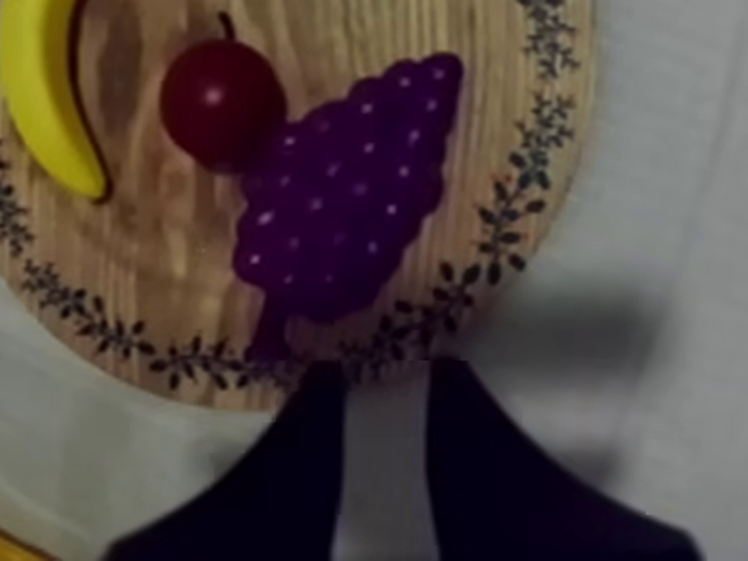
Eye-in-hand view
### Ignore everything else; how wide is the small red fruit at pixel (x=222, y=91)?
Approximately 49 mm

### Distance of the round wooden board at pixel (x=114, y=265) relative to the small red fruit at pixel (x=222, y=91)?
Approximately 116 mm

